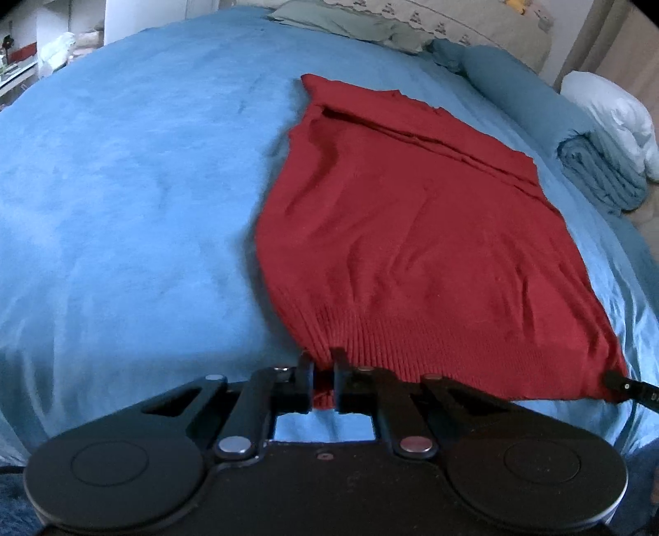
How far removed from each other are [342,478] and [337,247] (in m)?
0.176

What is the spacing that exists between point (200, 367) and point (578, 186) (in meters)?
0.896

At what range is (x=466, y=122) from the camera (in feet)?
1.773

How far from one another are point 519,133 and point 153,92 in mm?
832

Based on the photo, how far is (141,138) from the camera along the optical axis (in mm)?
237

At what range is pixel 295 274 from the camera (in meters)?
0.193

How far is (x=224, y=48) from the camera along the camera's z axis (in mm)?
489

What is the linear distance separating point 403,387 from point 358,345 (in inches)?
3.22

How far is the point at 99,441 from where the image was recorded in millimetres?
49

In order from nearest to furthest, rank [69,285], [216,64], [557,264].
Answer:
[69,285] < [557,264] < [216,64]

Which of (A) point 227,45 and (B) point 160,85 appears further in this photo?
(A) point 227,45

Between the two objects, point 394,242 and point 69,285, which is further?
point 394,242

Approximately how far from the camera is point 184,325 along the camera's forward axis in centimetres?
15.5

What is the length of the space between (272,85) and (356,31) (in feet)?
3.094

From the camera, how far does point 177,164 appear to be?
0.226 m

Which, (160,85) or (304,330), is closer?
(304,330)

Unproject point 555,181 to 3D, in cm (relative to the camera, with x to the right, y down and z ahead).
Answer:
(50.1, -23.0, 50.5)

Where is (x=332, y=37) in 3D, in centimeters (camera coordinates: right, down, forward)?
(2.0, -88.0, 82.1)

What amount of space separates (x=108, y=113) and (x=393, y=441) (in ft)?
1.356

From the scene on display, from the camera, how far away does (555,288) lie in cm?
27.2

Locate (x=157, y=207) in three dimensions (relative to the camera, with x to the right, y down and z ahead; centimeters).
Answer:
(-12.3, -5.8, 19.4)

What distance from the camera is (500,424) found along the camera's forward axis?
6.0cm

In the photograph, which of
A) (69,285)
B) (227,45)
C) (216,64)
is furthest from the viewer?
(227,45)
